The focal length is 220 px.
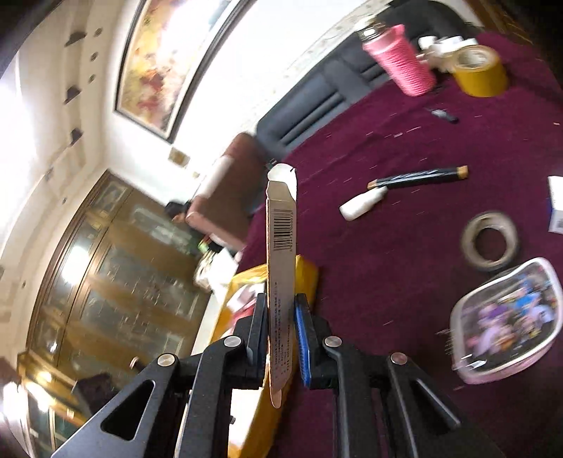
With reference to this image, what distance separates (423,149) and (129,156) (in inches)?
132.90

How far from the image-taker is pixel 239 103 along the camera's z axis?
1.59 m

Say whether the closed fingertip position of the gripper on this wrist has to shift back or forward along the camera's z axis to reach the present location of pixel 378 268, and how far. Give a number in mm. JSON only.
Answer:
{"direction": "forward", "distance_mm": 102}

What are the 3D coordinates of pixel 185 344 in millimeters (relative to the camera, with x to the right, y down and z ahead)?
(-1362, 1478, 2752)

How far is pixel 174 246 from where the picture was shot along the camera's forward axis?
310.0 cm

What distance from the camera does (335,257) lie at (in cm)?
30.5

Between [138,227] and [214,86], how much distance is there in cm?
232.5

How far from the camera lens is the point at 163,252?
2.97 meters

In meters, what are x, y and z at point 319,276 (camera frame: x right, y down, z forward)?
(0.061, 0.048, 0.312)

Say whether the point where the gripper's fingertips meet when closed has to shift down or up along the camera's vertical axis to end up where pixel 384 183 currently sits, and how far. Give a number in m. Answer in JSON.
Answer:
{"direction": "up", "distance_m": 0.122}

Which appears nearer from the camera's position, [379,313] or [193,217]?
[379,313]

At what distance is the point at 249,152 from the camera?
5.766 ft

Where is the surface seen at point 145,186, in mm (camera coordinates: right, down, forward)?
(-2136, -925, 2932)

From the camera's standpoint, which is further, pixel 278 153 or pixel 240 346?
pixel 278 153

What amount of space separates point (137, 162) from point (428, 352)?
3433 millimetres

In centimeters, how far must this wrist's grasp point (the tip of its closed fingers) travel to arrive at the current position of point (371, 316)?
13.3

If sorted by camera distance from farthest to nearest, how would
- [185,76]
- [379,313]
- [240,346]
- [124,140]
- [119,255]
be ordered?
[119,255], [124,140], [185,76], [379,313], [240,346]

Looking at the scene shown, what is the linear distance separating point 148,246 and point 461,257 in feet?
11.18

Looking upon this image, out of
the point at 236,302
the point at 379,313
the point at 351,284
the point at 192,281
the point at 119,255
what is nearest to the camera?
the point at 379,313

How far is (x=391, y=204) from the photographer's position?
0.26 m

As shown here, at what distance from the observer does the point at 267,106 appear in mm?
1581

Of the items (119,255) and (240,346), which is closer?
(240,346)

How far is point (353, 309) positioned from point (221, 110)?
2050 mm

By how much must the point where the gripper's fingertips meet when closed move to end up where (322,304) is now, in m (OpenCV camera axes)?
(0.058, 0.045, 0.149)

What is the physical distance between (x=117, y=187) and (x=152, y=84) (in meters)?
1.92

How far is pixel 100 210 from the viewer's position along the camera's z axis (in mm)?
2431

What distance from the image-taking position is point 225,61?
4.059 ft
